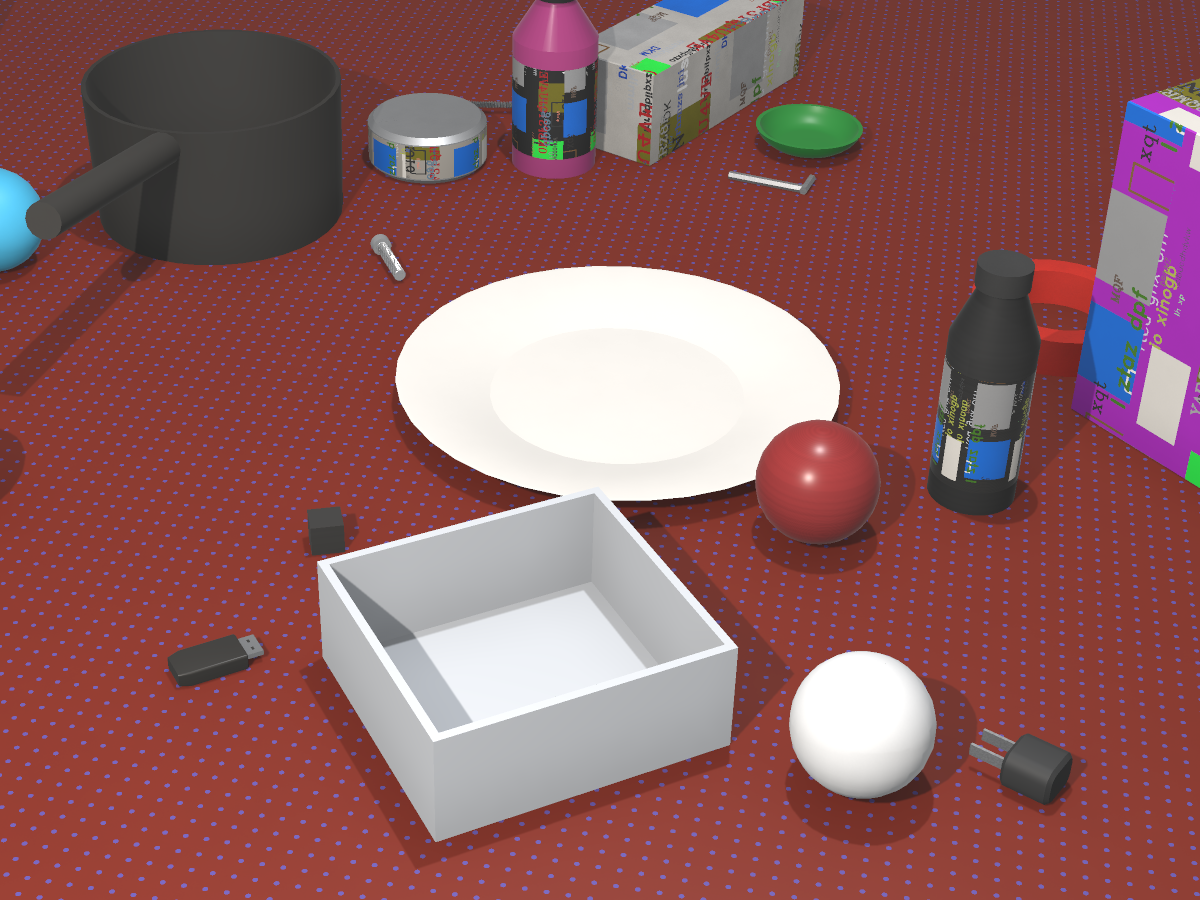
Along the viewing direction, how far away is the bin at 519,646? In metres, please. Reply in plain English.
The depth is 1.03 m.
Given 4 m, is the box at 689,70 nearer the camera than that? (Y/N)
Y.
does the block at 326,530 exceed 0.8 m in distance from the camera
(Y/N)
Y.
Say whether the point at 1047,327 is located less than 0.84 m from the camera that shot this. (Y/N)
N.
